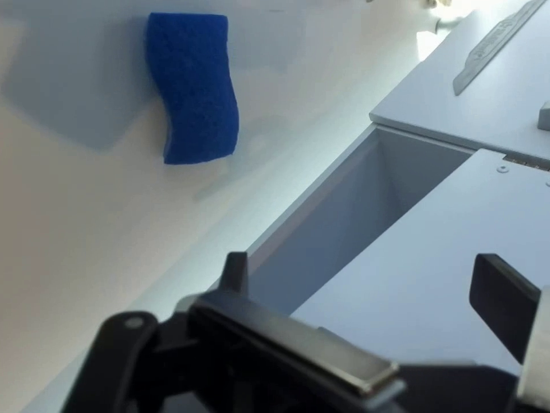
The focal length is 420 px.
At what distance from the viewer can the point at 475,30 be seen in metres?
0.412

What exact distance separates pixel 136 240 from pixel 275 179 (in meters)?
0.153

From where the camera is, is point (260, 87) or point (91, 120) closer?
point (91, 120)

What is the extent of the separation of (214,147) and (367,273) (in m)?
0.169

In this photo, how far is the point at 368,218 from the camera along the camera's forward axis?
1.446 feet

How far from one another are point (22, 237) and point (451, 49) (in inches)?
15.91

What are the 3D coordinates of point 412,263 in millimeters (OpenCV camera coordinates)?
(82, 34, 249)

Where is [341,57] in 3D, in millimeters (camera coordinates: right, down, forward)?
(69, -155, 438)

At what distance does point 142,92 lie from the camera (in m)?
0.314

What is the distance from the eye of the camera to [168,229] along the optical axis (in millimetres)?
369

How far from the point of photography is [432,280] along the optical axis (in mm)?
235

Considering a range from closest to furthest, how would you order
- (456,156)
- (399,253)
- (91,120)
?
(399,253) < (91,120) < (456,156)

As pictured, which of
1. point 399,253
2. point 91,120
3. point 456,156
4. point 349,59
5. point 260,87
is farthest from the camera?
point 349,59

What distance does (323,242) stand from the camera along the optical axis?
1.329ft

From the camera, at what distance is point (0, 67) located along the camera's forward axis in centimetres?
25.4

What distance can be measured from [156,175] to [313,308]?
0.177 metres

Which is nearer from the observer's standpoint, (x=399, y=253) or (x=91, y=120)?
(x=399, y=253)

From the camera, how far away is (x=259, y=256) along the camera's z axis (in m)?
0.357

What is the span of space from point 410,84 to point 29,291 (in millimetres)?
367

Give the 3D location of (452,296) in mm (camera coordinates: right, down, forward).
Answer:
(95, 48, 224)

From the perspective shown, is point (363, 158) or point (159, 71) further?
point (363, 158)

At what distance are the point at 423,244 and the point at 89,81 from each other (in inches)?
9.64

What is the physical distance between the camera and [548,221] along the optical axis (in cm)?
24.7
